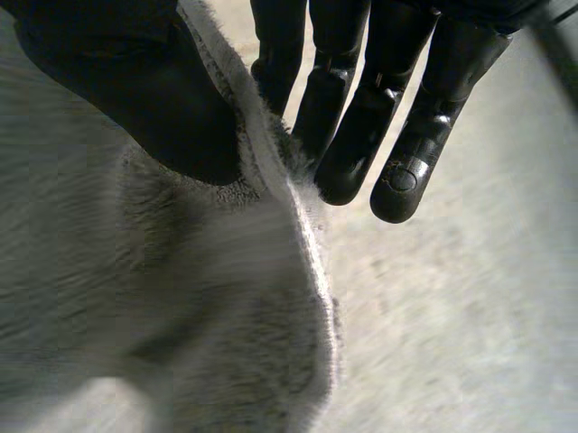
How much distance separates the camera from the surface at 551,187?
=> 926 mm.
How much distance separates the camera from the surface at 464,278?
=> 748 mm.
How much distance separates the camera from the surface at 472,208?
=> 806 mm.
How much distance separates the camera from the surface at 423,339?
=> 678 mm.
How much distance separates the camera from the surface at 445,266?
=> 738 mm.
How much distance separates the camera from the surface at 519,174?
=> 894 mm.
